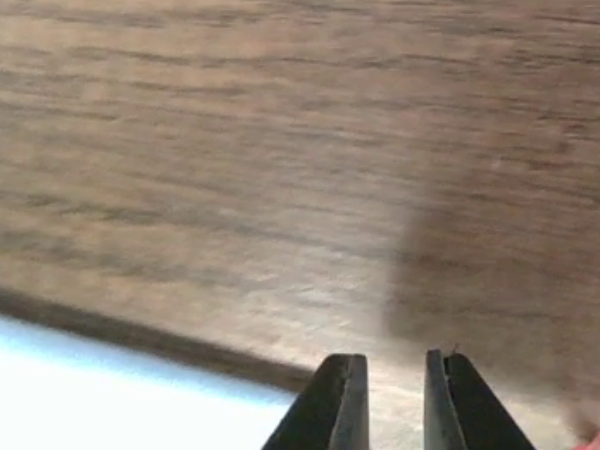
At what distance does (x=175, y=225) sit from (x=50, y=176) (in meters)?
0.024

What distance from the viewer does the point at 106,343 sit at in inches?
5.11

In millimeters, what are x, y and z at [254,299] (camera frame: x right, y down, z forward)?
(-7, 12, 117)

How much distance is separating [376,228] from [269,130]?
0.075 ft

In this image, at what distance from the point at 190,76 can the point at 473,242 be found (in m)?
0.051

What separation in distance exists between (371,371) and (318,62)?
0.051 m

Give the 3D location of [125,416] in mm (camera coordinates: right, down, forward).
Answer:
(-32, 35, 133)

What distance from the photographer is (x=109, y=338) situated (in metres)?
0.129

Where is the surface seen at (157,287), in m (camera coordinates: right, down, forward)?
(-0.024, 0.010, 0.122)

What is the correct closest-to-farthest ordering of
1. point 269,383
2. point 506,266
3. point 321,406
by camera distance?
point 321,406 → point 506,266 → point 269,383

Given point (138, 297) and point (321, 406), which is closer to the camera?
point (321, 406)

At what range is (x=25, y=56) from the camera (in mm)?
116

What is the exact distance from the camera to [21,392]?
0.140m

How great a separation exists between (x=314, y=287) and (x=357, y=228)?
13mm

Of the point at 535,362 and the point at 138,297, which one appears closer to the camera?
the point at 535,362

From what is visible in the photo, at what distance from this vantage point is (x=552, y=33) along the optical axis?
3.45 inches

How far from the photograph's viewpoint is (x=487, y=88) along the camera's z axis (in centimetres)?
9.3

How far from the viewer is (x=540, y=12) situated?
0.087 meters

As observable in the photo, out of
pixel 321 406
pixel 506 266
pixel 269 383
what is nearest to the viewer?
pixel 321 406

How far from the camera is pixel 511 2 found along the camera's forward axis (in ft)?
0.289

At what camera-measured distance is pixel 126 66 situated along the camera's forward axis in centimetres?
11.1

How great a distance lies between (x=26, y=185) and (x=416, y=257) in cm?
7.0

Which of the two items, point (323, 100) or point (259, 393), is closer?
point (323, 100)
